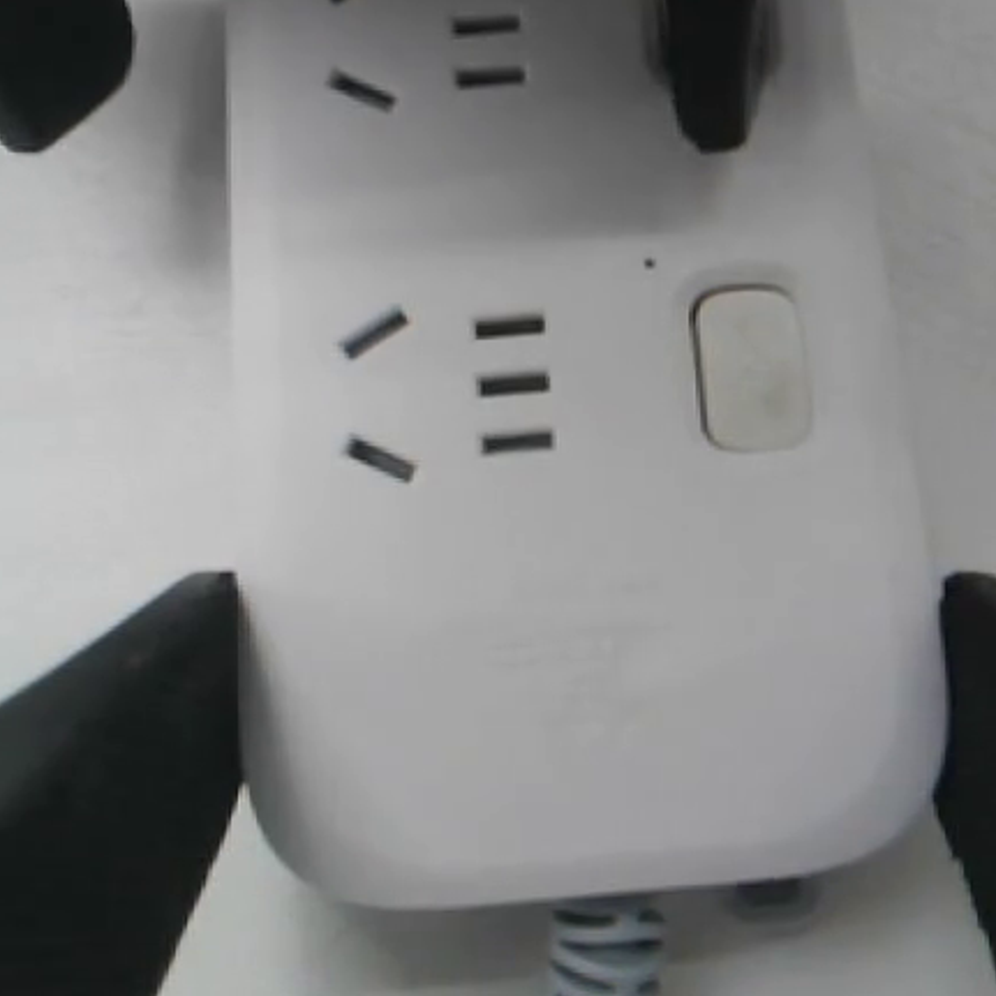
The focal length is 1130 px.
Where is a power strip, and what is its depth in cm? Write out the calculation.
Pixel: (592, 588)
Edges: (243, 404), (897, 387)
Size in pixels = √((897 − 243)² + (404 − 387)²) = 654 px
Physical size ≈ 6.5 cm
Depth = focal length × physical size / size in pixels = 1130 × 6.5 / 654 = 11.2 cm
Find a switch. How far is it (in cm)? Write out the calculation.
Pixel: (745, 329)
Edges: (743, 289), (761, 450)
Size in pixels = √((761 − 743)² + (450 − 289)²) = 162 px
Physical size ≈ 1.6 cm
Depth = focal length × physical size / size in pixels = 1130 × 1.6 / 162 = 11.2 cm
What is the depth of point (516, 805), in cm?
10.5
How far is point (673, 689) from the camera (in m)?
0.107
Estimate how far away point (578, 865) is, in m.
0.105
